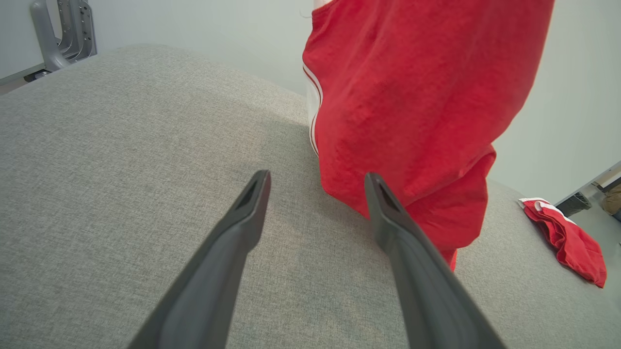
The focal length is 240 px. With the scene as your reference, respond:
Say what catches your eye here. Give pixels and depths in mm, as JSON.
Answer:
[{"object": "garment", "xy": [412, 97], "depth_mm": 168}]

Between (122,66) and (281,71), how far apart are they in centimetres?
47.3

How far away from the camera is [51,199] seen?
17.7cm

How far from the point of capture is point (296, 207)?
258 mm

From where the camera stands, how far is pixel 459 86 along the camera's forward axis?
0.162 meters

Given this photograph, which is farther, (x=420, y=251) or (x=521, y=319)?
(x=521, y=319)

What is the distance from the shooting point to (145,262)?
17.6 centimetres

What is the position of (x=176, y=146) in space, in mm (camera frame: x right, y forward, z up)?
(-145, 253, 23)

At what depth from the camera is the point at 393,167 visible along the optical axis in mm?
195

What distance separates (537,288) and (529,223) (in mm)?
201

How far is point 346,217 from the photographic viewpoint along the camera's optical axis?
0.274 m

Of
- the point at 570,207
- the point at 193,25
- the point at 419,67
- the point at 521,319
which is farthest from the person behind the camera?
the point at 570,207

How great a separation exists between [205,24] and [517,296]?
89.7 centimetres

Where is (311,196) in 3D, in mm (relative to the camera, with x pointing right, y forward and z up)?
(1, 277, -34)

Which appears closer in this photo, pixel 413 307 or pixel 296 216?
pixel 413 307

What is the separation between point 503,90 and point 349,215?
0.607 ft

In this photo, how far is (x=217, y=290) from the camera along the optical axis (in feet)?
0.197

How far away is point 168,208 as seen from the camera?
0.207m
